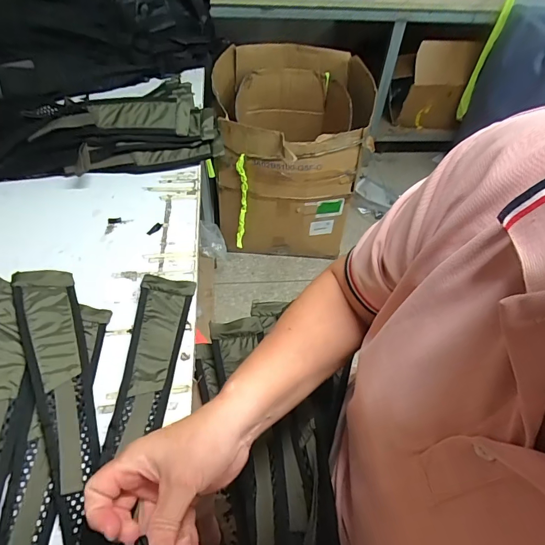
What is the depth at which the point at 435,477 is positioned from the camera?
0.248 m

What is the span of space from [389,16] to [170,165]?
48.83 inches

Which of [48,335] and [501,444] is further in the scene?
[48,335]

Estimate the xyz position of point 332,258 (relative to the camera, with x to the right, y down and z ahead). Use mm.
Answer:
(252, -58, 1661)

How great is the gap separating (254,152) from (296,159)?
0.478 feet

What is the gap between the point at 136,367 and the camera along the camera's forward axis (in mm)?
495

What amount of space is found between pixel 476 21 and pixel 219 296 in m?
1.496

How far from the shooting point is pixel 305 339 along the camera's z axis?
0.380 m

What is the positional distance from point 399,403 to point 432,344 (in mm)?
52

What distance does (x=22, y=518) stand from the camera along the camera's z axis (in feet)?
1.297

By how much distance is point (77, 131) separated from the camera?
2.309 feet

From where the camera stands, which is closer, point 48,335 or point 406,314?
point 406,314

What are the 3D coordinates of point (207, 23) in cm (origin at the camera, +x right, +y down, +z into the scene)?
(-20.7, -79.7, 126.3)

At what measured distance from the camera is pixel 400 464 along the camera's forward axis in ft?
0.910

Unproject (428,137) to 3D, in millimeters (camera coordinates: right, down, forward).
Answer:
(773, -667, 1955)

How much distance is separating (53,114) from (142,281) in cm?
37.8

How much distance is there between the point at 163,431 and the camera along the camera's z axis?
0.306 m

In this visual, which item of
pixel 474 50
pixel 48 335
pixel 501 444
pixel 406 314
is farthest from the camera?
pixel 474 50

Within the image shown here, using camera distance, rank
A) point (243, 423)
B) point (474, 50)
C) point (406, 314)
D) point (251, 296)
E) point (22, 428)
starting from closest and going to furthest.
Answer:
point (406, 314), point (243, 423), point (22, 428), point (251, 296), point (474, 50)

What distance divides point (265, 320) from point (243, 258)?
3.389 ft

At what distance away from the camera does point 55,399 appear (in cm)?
45.9

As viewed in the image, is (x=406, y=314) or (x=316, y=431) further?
(x=316, y=431)

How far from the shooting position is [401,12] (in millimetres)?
1491
